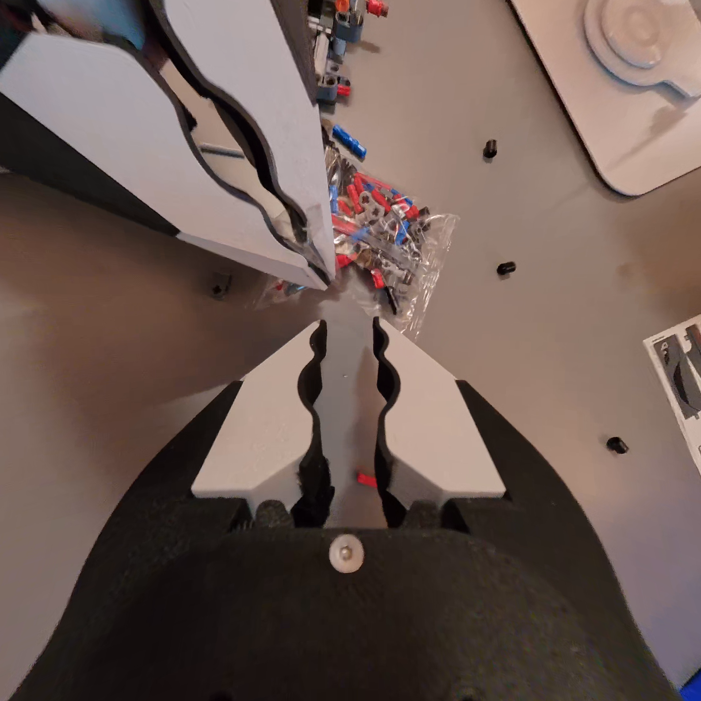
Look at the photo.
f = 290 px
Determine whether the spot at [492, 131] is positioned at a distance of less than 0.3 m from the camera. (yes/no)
Yes
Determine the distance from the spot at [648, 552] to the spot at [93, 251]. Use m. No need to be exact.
0.37 m
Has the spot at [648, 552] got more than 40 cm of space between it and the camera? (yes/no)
No
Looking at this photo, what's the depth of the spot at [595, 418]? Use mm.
193 mm
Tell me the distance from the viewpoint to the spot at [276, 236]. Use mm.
106 mm
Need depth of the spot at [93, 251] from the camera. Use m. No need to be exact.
0.15 m
